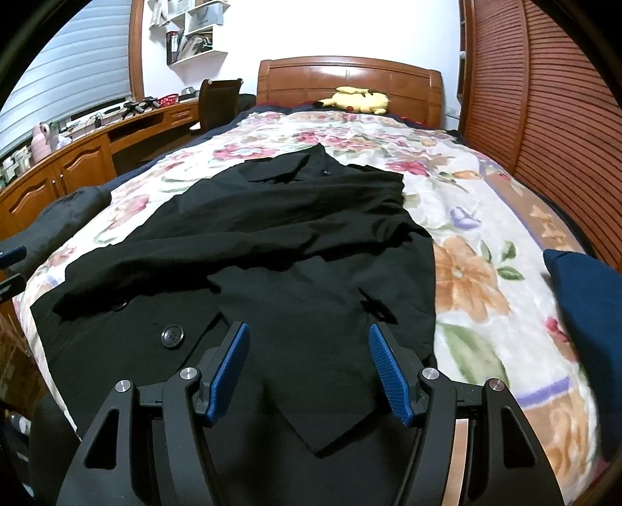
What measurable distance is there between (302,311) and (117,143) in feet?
5.068

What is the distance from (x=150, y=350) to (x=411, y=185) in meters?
0.440

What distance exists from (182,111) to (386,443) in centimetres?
206.9

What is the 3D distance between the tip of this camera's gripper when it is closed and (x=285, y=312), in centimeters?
2.9

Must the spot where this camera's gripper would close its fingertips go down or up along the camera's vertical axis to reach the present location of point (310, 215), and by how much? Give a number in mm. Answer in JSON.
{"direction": "up", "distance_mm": 81}

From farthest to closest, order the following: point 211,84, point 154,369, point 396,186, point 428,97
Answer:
1. point 428,97
2. point 211,84
3. point 396,186
4. point 154,369

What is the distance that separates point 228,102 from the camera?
1.328 metres

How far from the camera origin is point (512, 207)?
0.317 metres

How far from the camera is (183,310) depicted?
16.3 centimetres

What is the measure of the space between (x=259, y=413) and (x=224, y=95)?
1702 mm

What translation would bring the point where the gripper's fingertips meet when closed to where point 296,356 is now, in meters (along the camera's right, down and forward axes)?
(-0.008, 0.020, 0.001)

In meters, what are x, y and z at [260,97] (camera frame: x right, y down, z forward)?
(-0.409, -1.366, 1.680)

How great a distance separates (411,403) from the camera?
0.199 ft

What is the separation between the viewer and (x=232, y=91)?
1.297m

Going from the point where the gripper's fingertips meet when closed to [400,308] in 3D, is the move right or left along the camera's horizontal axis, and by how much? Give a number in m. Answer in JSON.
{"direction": "right", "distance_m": 0.068}

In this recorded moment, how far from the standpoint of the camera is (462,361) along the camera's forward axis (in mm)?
135

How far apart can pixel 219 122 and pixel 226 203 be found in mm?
1451

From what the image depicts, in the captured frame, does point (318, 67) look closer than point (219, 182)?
No

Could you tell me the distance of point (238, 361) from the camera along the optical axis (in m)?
0.093

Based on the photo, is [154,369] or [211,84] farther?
[211,84]

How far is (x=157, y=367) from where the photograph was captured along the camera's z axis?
125 mm

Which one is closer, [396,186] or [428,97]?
[396,186]

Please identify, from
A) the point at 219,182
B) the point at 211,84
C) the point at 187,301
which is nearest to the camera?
the point at 187,301

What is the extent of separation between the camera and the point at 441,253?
0.237 metres

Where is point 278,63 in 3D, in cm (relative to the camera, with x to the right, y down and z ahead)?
(-25.0, -162.6, 150.7)

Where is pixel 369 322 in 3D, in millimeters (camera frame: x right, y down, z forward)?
(41, 43, 155)

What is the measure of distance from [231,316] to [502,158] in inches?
46.26
